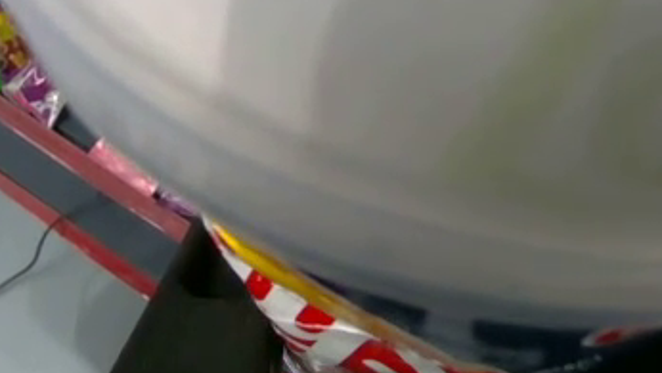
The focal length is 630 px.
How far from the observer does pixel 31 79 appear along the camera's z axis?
87.2cm

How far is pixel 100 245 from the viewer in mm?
1191

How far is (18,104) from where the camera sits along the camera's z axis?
864mm

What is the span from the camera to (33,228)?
1307 mm

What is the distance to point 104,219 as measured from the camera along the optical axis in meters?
1.207

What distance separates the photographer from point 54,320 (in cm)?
125.2

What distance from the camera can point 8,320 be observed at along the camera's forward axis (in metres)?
1.257

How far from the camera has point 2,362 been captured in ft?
4.042
